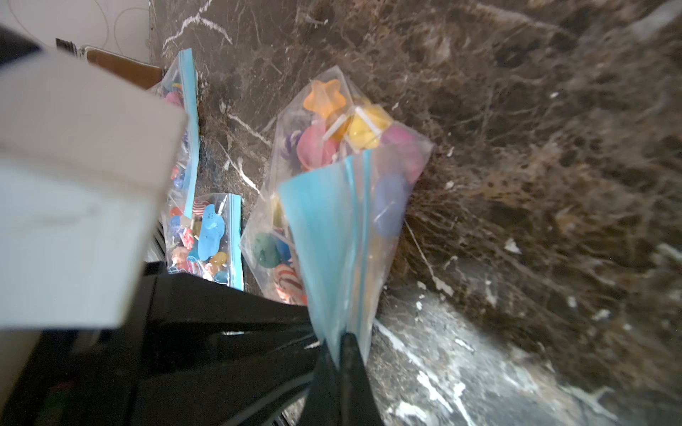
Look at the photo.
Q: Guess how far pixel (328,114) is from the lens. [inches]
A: Somewhere near 4.9 inches.
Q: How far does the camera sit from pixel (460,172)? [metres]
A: Estimated at 0.106 metres.
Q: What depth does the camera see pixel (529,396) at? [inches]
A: The camera is 3.8 inches from pixel (529,396).
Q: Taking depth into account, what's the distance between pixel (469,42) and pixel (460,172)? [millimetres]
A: Close to 50 millimetres.
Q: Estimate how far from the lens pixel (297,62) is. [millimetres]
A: That's 167 millimetres.
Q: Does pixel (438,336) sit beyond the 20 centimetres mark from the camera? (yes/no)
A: no
